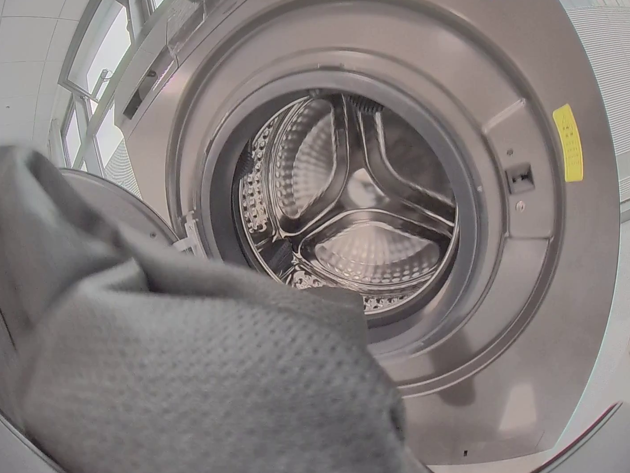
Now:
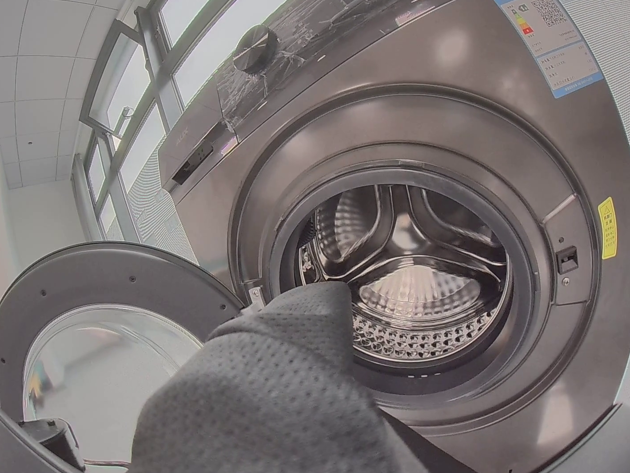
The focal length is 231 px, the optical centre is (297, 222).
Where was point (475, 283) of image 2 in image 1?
[434, 247]
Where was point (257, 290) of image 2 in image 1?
[193, 223]
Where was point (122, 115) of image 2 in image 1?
[101, 77]
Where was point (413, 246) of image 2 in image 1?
[371, 202]
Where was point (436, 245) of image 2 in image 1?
[395, 202]
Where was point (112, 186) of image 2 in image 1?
[87, 153]
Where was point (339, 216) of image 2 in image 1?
[296, 166]
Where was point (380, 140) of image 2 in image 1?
[306, 47]
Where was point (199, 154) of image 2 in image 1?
[146, 84]
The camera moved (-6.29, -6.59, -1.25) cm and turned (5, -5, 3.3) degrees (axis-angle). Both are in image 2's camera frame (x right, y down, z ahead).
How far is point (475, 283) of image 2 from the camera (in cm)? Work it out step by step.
Same point in image 1: (434, 247)
Lens distortion: too large to triangulate
Depth by eye ~ 42.2 cm
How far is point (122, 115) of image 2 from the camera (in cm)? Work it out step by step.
Same point in image 1: (101, 77)
Lens distortion: too large to triangulate
Depth by eye ~ 170.5 cm
